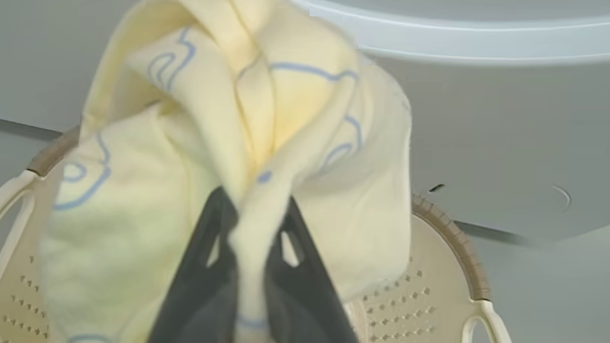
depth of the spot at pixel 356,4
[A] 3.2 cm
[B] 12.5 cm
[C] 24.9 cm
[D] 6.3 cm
C
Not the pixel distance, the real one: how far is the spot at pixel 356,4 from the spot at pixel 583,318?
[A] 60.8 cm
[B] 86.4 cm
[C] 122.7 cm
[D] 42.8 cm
D
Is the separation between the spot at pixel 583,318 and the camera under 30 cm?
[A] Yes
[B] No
B
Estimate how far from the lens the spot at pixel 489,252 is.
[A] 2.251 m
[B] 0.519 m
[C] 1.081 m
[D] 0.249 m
B
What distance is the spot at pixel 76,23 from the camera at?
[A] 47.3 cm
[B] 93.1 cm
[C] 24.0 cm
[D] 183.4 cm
C
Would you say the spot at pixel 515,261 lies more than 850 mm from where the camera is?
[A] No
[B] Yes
A
